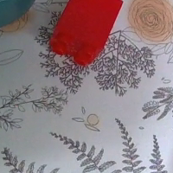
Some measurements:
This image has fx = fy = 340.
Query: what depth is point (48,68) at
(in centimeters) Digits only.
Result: 22.4
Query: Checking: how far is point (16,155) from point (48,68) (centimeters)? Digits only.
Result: 5.6
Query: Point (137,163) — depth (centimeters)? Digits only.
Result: 22.3
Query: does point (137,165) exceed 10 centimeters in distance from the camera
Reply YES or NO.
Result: YES.
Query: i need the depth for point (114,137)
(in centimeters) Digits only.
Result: 22.4
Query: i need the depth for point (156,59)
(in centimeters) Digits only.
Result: 24.5
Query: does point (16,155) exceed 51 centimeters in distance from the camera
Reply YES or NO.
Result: NO.
